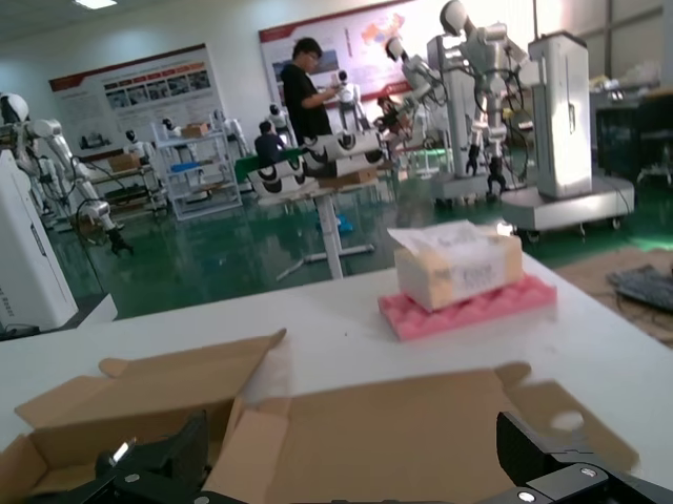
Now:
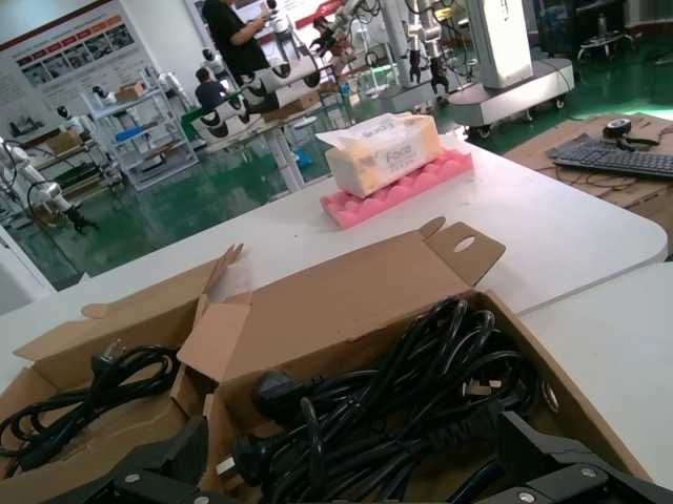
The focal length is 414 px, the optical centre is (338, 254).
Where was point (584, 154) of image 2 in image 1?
[650, 289]
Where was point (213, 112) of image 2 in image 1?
[271, 168]
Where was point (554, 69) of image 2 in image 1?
[615, 189]
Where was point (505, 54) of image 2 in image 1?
[565, 166]
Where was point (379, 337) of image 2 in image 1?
out of view
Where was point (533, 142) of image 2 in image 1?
[591, 262]
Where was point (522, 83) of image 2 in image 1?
[579, 196]
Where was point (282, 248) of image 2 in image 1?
[329, 346]
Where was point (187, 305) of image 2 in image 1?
[219, 403]
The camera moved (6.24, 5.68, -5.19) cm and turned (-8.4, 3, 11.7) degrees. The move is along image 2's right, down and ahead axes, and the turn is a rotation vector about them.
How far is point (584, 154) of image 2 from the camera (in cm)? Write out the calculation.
Match in image 1: (650, 289)
Lens distortion: small
Corrected for the turn = (650, 289) rotated by (8.4, -3, -11.7) degrees = (615, 168)
Parallax in x = 615 - 584 = 31 px
Pixels from centre = 615 - 338 = 277 px
Depth = (focal length × move right - pixels from centre × move ahead) / parallax = (414 × 6.24 - 277 × (-5.19)) / 31 = (2583.36 - (-1437.63)) / 31 = 4020.99 / 31 = 129.7 cm
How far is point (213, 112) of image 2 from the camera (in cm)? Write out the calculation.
Match in image 1: (271, 168)
Lens distortion: small
Corrected for the turn = (271, 168) rotated by (8.4, -3, -11.7) degrees = (222, 120)
Parallax in x = 222 - 213 = 9 px, too small to triangulate
Depth by eye ≈ 191.9 cm
